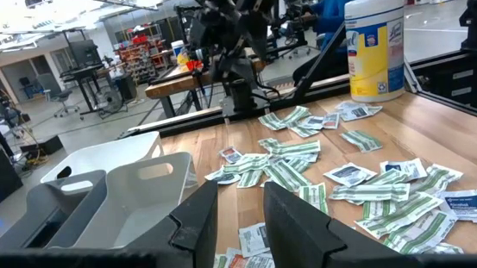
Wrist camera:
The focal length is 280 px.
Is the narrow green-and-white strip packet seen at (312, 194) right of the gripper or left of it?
Right.

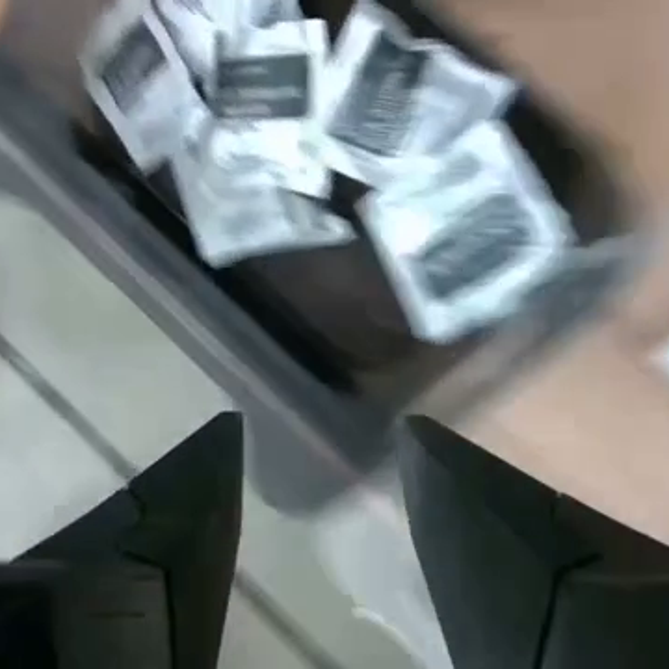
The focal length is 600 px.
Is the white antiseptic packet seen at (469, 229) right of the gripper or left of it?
Right.

